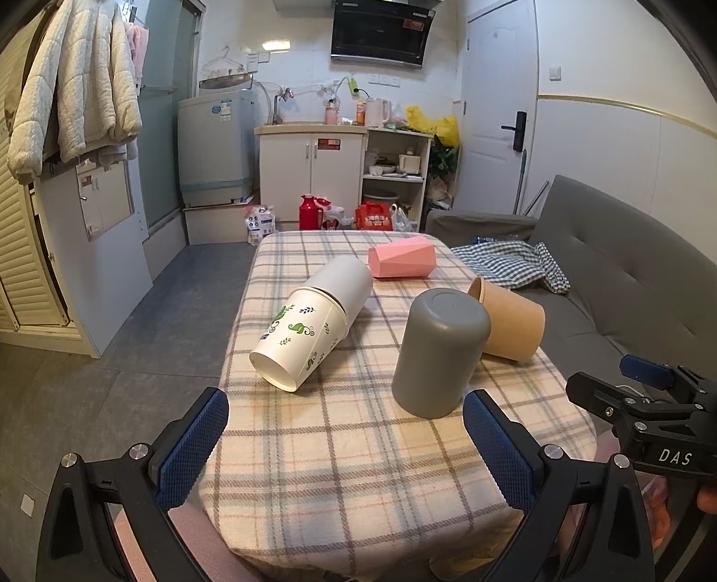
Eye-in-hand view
Query: What's the depth of the spot at pixel (501, 242) in this frame? Tell me briefly.
Result: Looks like 1.065 metres.
Query: Please verify whether the lens is less than 0.4 metres from the spot at pixel (401, 481). (Y/N)
Result: Y.
Query: Let me know the depth of the spot at pixel (134, 388). Tell me briefly.
Result: Maybe 0.750 metres.
